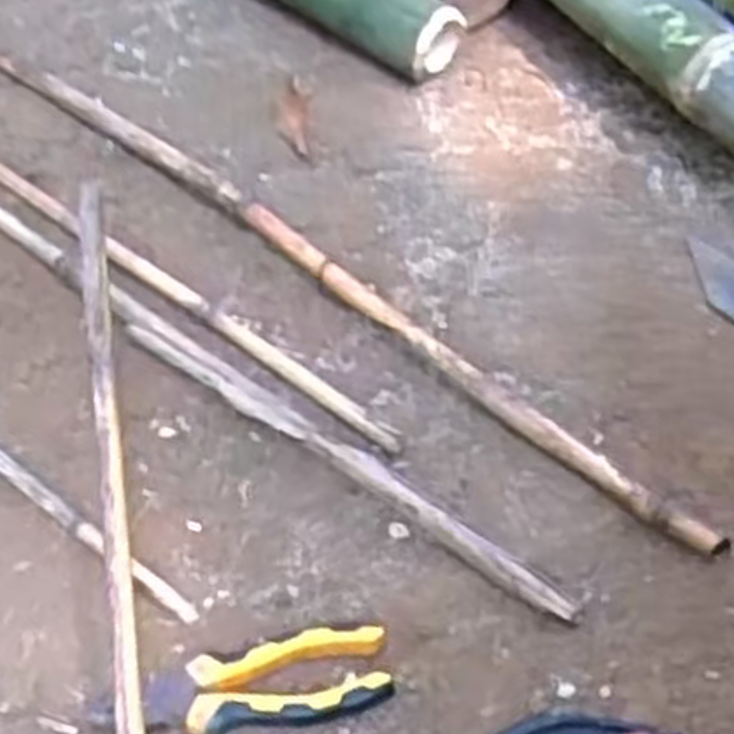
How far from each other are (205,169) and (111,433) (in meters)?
0.315

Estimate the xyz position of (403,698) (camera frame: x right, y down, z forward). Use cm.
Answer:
(2.0, 17.6, 65.6)

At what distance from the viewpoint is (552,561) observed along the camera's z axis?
714 mm

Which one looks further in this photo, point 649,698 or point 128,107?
point 128,107

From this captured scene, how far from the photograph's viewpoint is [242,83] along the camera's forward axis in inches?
37.73

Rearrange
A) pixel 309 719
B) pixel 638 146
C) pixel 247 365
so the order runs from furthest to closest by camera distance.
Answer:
pixel 638 146 → pixel 247 365 → pixel 309 719

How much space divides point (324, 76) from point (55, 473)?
15.34 inches

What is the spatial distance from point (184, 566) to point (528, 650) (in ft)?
0.682

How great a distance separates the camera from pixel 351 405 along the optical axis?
0.780 meters

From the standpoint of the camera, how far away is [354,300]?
0.805 m

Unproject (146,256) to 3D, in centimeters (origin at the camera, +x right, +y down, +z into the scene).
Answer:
(-15.5, -7.8, 84.7)

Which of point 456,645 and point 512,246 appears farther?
point 512,246

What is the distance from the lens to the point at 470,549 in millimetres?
689

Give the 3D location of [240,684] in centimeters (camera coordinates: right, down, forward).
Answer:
(-6.6, 16.6, 64.8)

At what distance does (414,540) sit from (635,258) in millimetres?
269

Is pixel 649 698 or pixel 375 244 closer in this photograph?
pixel 649 698

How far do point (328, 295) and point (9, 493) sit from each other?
0.795 feet

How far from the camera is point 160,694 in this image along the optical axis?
64.0 centimetres

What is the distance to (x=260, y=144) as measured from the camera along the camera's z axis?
2.962 ft

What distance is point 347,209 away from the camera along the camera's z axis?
86.7 cm

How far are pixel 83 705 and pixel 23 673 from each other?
4.6cm

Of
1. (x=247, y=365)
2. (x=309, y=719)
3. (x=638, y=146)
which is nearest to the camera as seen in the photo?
(x=309, y=719)

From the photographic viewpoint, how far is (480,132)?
0.916m
